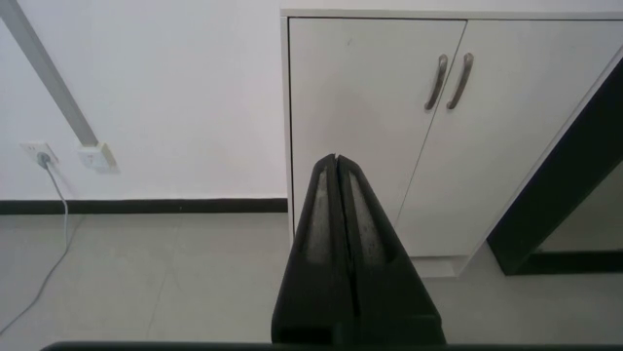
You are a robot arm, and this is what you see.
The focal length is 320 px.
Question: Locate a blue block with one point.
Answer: The camera can't see the blue block from here.

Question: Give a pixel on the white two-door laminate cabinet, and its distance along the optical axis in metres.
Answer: (458, 145), 0.596 meters

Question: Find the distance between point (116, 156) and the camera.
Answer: 0.935 meters

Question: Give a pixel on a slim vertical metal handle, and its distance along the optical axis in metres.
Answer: (436, 83), 0.488 meters

